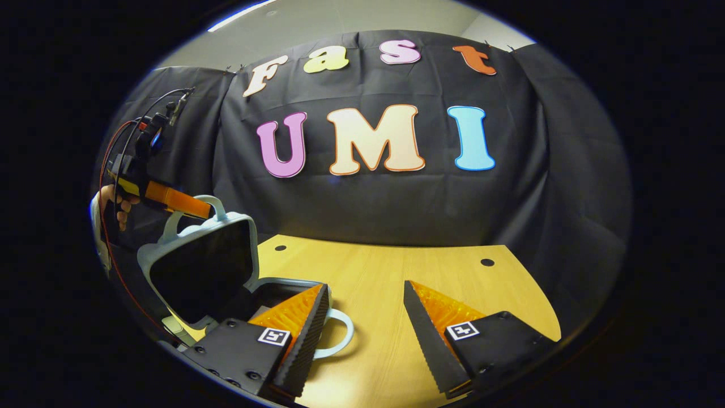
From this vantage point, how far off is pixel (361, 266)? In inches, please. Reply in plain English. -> Pixel (361, 266) sits 24.7 in from the camera.
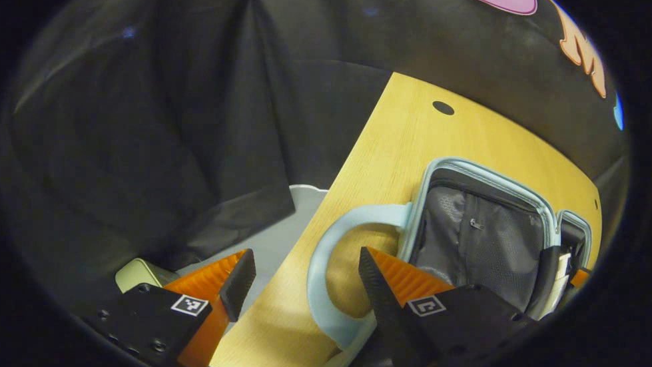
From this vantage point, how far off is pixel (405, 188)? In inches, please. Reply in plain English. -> Pixel (405, 188) sits 10.3 in from the camera.
